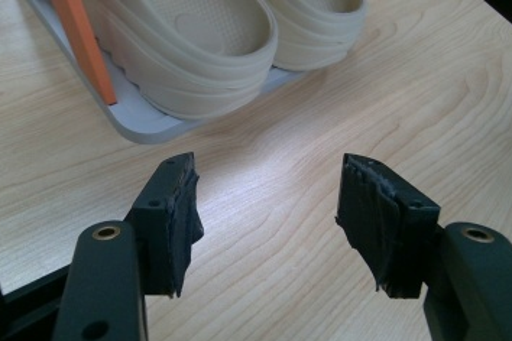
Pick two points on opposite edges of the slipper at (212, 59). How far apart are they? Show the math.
Actual span ≈ 10.2 cm
Opposite edges: (113, 59), (272, 59)
Span in the image = 272 − 113 = 159 px
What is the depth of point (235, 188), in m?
0.20
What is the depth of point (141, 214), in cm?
7.4
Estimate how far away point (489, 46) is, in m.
0.39
